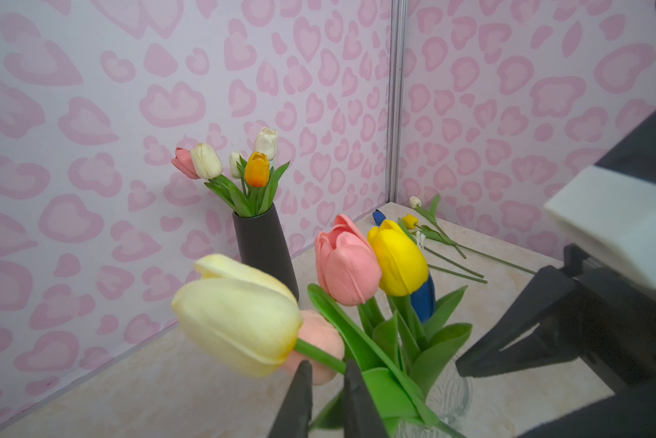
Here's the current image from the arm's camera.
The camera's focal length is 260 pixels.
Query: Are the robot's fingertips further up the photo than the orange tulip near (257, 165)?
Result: Nope.
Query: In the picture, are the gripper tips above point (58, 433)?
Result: Yep.
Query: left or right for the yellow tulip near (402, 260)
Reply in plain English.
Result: Measured against the claw, the yellow tulip near (402, 260) lies right.
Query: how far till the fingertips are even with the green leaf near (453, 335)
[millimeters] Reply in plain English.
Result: To be level with the green leaf near (453, 335), the gripper must still advance 71 millimeters.
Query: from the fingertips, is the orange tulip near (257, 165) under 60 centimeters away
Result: yep
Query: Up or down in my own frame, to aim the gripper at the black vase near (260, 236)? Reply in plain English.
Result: In the tool frame, pointing straight at the black vase near (260, 236) requires the gripper to move down.
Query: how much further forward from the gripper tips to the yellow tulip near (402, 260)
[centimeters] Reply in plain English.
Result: Only counting the approach direction, the yellow tulip near (402, 260) is forward of the fingertip plane by 6.6 centimeters.
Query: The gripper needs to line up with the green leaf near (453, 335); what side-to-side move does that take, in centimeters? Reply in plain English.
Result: To line the gripper up with the green leaf near (453, 335), it needs to move 9.5 centimeters to the right.
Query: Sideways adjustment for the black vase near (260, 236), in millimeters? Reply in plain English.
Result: Compared with the fingertips, the black vase near (260, 236) sits off to the side by 103 millimeters to the left.
